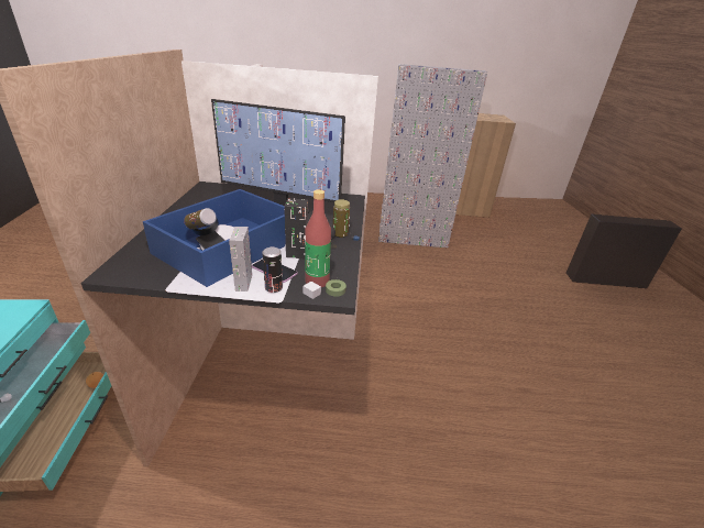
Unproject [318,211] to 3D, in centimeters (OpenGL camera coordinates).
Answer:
(-9.5, 14.7, -108.0)

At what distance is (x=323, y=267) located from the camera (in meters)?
1.160

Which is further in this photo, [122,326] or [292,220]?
[122,326]

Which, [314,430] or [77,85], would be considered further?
[314,430]

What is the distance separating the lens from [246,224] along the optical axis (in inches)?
59.57

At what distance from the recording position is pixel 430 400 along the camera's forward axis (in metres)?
2.014

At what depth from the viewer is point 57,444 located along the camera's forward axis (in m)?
1.573

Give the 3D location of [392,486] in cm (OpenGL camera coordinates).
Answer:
(17.0, -94.5, -162.4)

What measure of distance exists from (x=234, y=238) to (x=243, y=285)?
15.3 centimetres

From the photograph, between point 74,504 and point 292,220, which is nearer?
point 292,220

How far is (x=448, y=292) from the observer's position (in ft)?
9.408

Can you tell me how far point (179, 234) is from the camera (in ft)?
4.435

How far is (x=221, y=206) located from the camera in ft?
4.784

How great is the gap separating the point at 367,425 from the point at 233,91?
5.426 feet

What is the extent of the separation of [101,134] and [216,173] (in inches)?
27.43

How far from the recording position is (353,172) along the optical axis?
1.811 metres

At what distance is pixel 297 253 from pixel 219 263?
26.8 cm
